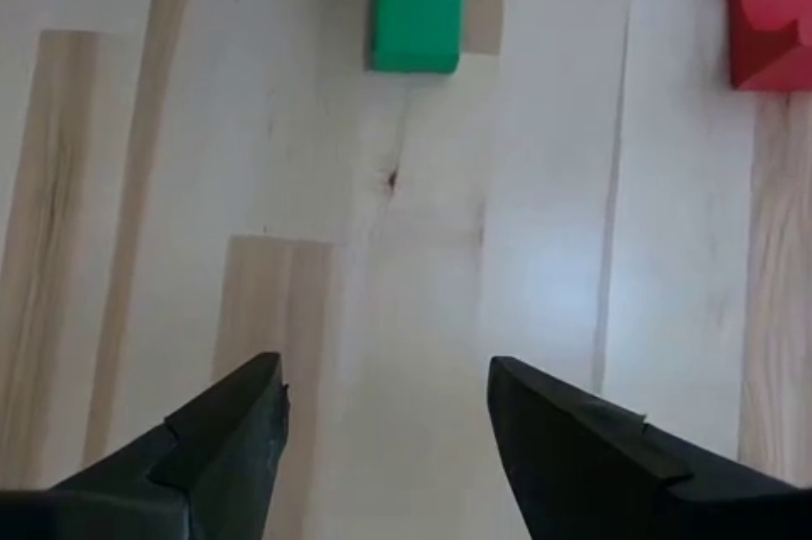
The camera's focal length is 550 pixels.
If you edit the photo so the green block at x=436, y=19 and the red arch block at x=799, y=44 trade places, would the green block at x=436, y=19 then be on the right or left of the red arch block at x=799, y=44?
right
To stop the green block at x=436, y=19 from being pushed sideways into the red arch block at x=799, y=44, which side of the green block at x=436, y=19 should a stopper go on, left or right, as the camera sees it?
right
